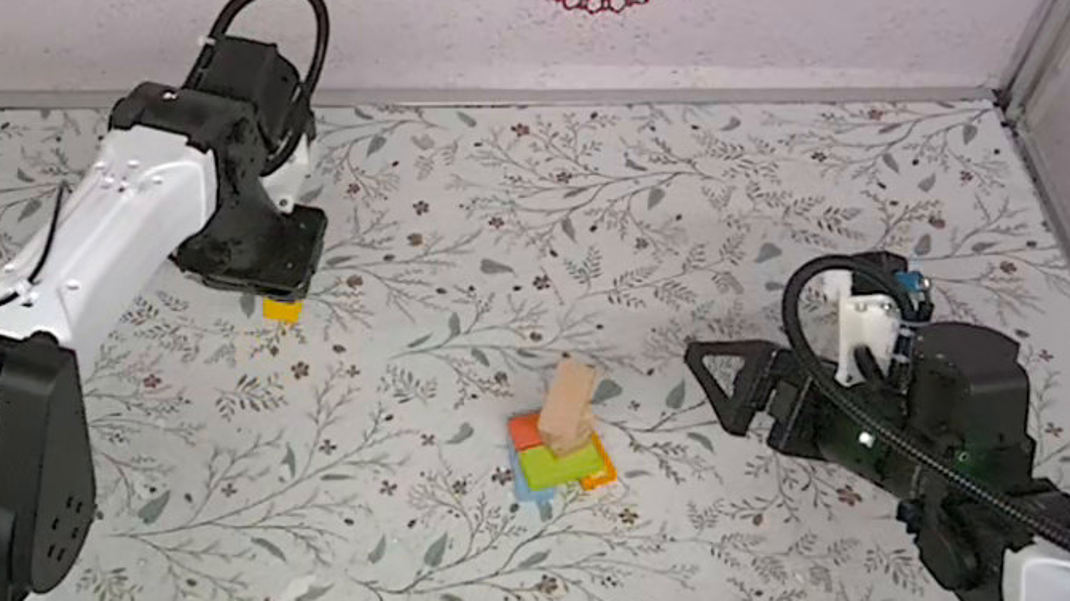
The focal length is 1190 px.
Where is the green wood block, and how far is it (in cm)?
(544, 469), 94.7 cm
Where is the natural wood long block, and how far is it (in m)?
(566, 415), 0.890 m
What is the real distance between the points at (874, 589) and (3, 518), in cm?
67.3
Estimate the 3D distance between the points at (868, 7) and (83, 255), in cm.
91.8
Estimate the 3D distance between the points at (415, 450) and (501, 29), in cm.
46.8
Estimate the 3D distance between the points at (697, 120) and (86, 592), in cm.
74.4
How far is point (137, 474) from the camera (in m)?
0.971
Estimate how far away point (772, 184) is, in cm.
117.3
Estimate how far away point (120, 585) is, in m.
0.911
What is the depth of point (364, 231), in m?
1.131
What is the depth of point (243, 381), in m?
1.029
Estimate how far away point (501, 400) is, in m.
1.015
